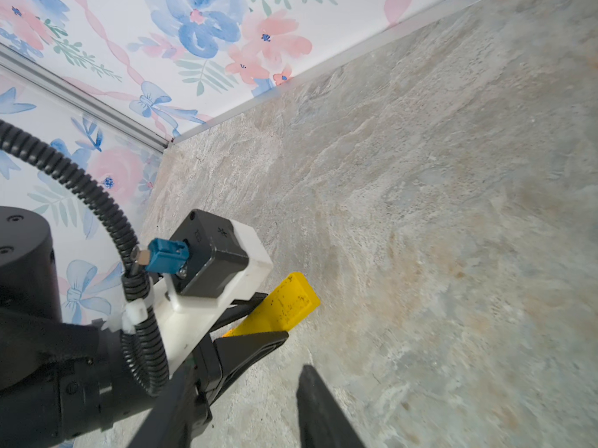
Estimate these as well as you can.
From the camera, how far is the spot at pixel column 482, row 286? 221 millimeters
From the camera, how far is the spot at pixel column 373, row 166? 301 millimeters
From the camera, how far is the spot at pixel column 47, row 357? 127 millimeters
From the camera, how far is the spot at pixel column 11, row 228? 108 millimeters
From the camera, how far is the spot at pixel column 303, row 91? 405 millimeters
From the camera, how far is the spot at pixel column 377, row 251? 272 millimeters
